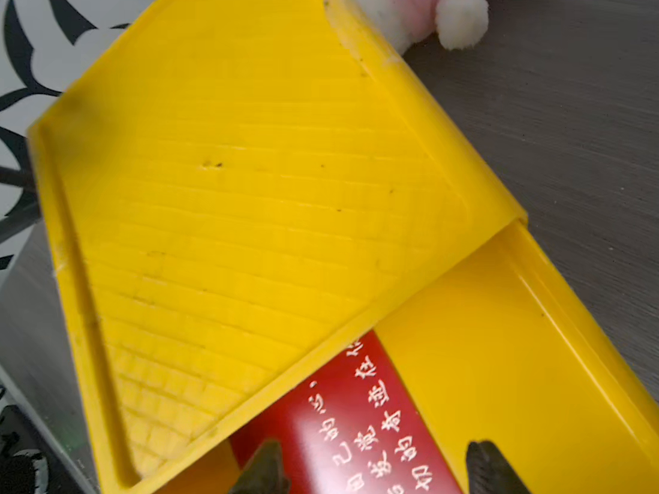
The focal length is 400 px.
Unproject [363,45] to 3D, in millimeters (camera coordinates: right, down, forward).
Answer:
(15, -78, 165)

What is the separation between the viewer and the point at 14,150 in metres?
0.654

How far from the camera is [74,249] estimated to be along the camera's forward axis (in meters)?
0.227

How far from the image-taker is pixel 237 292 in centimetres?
17.4

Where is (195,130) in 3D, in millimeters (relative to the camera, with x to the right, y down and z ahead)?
(-63, -53, 206)

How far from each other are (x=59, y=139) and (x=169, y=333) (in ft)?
0.468

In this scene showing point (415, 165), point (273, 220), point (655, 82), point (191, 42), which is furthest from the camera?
point (655, 82)

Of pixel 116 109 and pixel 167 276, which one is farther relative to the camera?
pixel 116 109

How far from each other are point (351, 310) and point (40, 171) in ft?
0.670

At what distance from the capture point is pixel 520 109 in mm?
342

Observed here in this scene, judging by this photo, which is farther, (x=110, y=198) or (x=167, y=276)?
(x=110, y=198)

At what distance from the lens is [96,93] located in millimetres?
247

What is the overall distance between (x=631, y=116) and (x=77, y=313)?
15.55 inches

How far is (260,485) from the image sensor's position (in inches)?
3.24

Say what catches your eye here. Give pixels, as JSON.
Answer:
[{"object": "drawer", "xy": [548, 395]}, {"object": "red postcard", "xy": [372, 458]}]

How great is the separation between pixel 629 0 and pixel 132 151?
407 mm

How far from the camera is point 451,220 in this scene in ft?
0.441

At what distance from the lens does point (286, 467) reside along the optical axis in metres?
0.270
